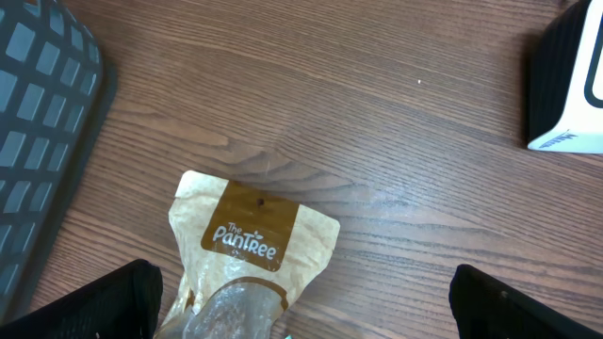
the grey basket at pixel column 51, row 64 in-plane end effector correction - 18.7 centimetres to the left, 4.4 centimetres up.
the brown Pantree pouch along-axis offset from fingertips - 13.0 centimetres.
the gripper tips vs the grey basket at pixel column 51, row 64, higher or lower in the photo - Lower.
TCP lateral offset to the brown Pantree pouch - 3.7 centimetres to the left.
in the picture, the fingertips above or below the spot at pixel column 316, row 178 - Below.
